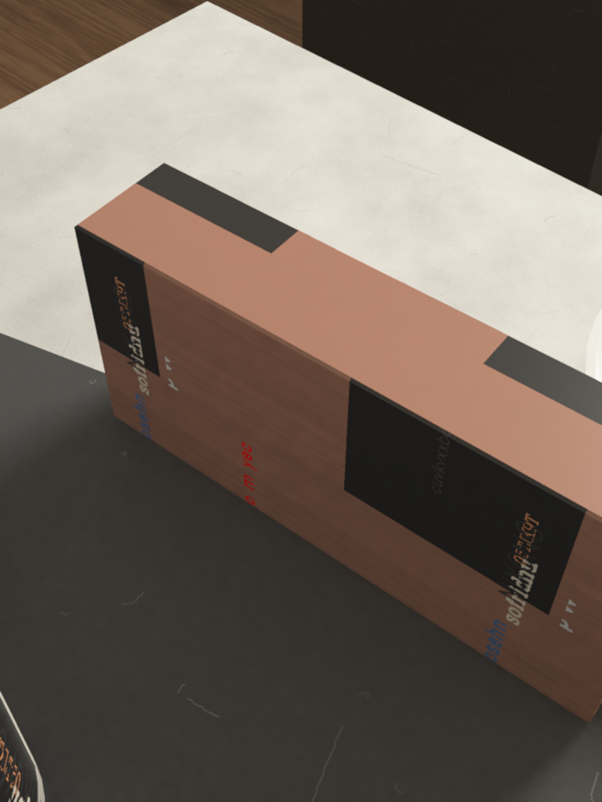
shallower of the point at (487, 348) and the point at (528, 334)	point at (487, 348)
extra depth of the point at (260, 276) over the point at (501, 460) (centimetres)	4.2
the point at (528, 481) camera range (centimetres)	24.5
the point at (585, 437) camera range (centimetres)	25.3
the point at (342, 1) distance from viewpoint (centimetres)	159.7
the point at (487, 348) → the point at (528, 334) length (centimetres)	13.2
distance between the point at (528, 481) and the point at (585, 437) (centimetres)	2.0
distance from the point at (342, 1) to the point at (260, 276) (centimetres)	142.9
